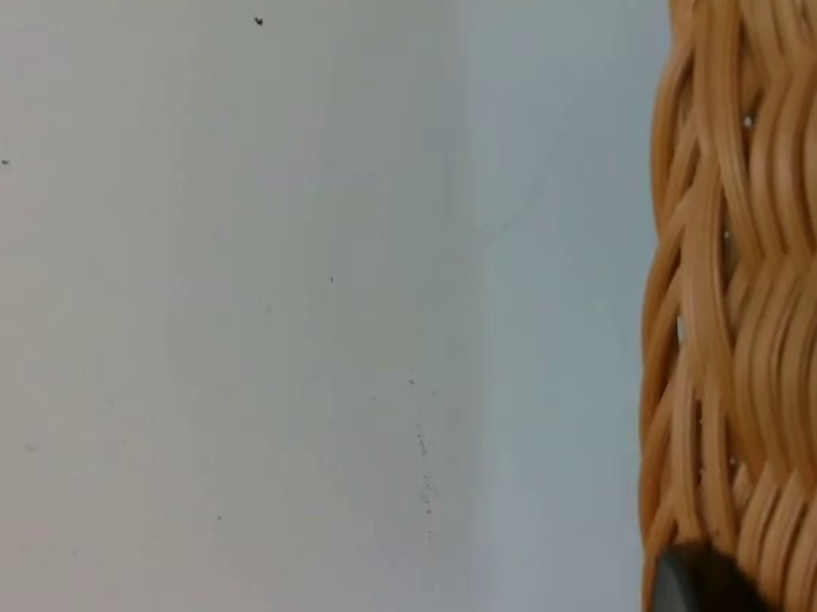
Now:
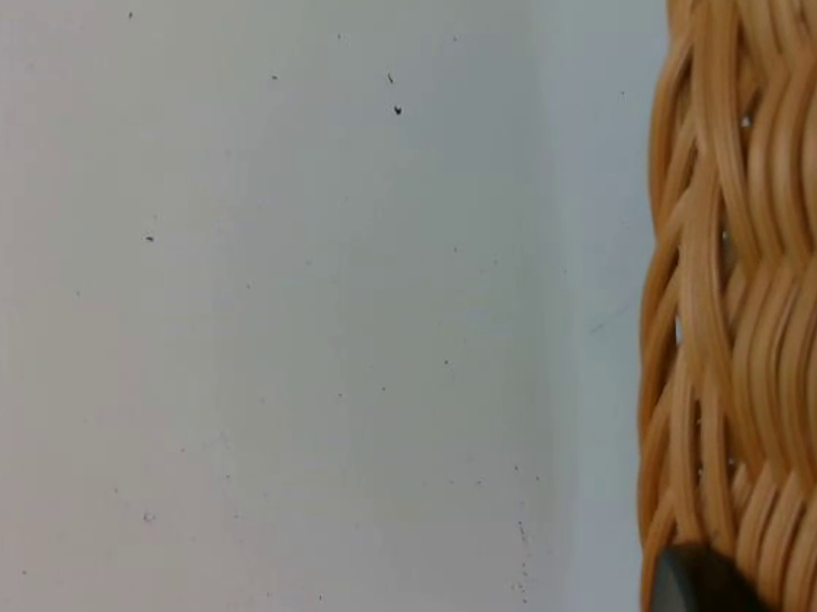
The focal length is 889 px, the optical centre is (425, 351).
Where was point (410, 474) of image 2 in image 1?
[310, 394]
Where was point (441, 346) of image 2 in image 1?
[334, 267]
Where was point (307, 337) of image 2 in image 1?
[193, 262]
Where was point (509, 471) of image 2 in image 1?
[411, 387]
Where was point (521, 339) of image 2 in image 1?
[416, 257]
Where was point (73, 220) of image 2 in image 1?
out of view
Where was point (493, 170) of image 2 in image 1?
[378, 88]
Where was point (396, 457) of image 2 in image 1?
[294, 377]
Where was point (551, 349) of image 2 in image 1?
[448, 266]
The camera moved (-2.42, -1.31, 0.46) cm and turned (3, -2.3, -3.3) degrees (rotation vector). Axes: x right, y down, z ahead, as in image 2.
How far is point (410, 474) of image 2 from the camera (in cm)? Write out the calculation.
Same point in image 1: (310, 394)
Lens distortion: small
Without the rotation = (310, 394) rotated by (-3, 2.3, 3.3) degrees = (342, 435)
Disparity in x = 342 - 410 = -68 px
Pixels from centre = 342 - 425 = -83 px
Depth = (focal length * move right - pixels from centre * move ahead) / disparity = (889 * (-2.42) - (-83) * 0.46) / (-68) = (-2151.38 - (-38.18)) / (-68) = -2113.2 / (-68) = 31.1 cm
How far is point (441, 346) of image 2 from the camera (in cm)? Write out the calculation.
Same point in image 1: (334, 267)
Lens distortion: small
Without the rotation = (334, 267) rotated by (-3, 2.3, 3.3) degrees = (374, 310)
Disparity in x = 374 - 441 = -67 px
Pixels from centre = 374 - 425 = -51 px
Depth = (focal length * move right - pixels from centre * move ahead) / disparity = (889 * (-2.42) - (-51) * 0.46) / (-67) = (-2151.38 - (-23.46)) / (-67) = -2127.92 / (-67) = 31.8 cm
